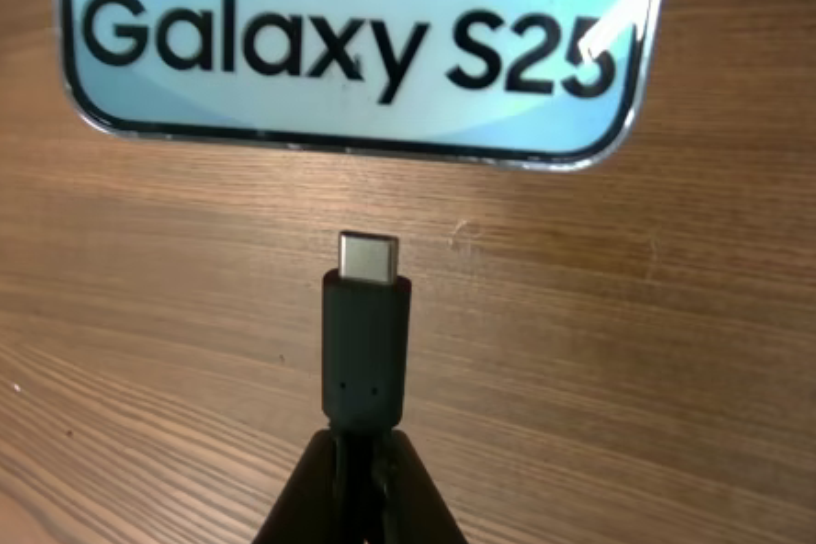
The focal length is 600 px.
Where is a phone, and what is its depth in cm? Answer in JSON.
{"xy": [390, 32], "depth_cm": 6.6}
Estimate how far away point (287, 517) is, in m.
0.065
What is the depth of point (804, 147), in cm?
23.1
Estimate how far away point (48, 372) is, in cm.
42.8
